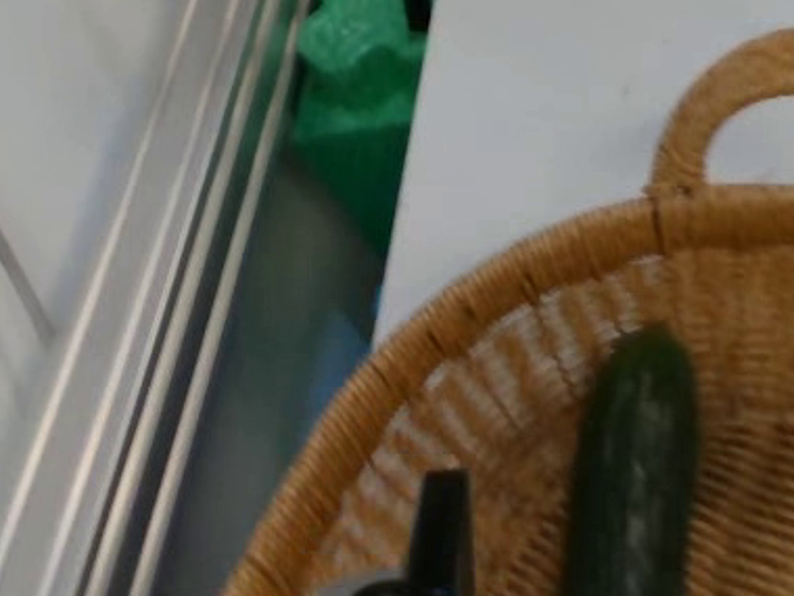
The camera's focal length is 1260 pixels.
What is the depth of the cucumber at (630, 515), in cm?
38.5
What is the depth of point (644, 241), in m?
0.409
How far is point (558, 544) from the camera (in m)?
0.424
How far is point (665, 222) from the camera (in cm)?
40.4
